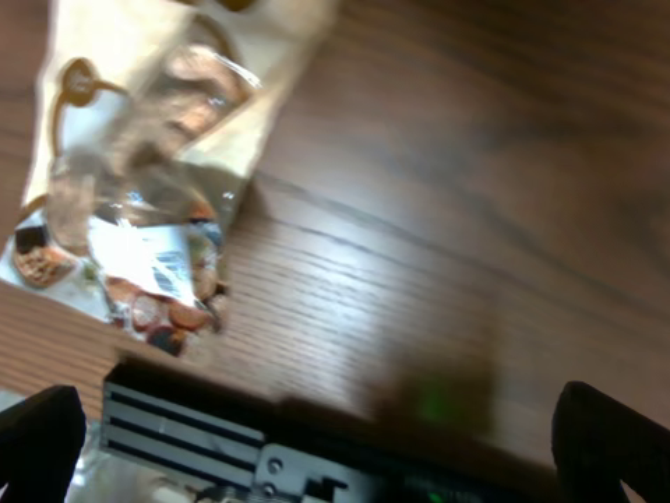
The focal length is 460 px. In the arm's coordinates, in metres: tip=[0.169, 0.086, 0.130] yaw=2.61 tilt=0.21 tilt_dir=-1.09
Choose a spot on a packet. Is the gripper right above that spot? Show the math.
Packet: pixel (168, 76)
Where the gripper would land: (345, 225)
Gap right in the picture ≈ -0.071 m
Gap up in the picture ≈ 0.069 m
Picture right, in the arm's axes = (cos(yaw), sin(yaw)) = (cos(2.61), sin(2.61)) = (-0.862, 0.507)
Picture up, in the arm's axes = (-sin(yaw), cos(yaw)) = (-0.507, -0.862)
Move = gap right * picture right + gap up * picture up = -0.071 * (-0.862, 0.507) + 0.069 * (-0.507, -0.862) = (0.026, -0.095) m
New position = tip + move = (0.169, 0.086) + (0.026, -0.095) = (0.195, -0.009) m
Length of the move = sqrt(0.026^2 + (-0.095)^2) = 0.098 m
Lined up (within 0.02 m)? 0.098 >= 0.02, so no
